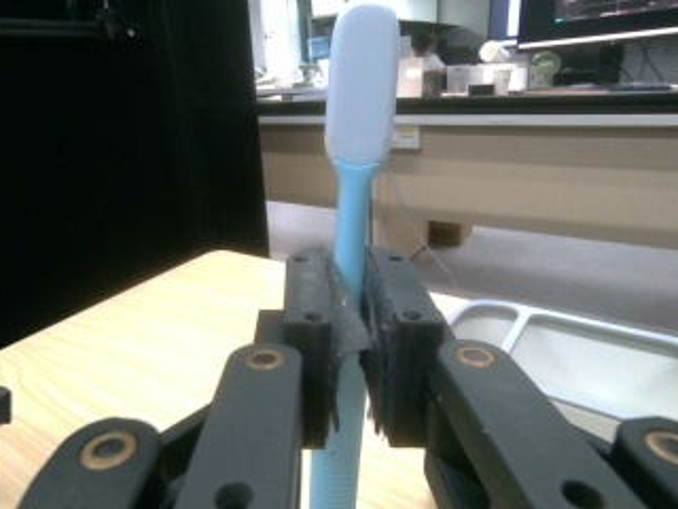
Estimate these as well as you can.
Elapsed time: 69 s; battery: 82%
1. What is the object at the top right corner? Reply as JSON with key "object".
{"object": "monitor"}
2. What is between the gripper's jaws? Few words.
a blue handle with a pale head
3. Which is nearer in depth, the spot at pixel (246, 227) or the blue toothbrush seen at (359, 128)?
blue toothbrush seen at (359, 128)
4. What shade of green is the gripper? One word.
Black
5. What's nearer the camera in this picture, the spot at pixel (39, 185) or the spot at pixel (198, 102)?
spot at pixel (39, 185)
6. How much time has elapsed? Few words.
69 s
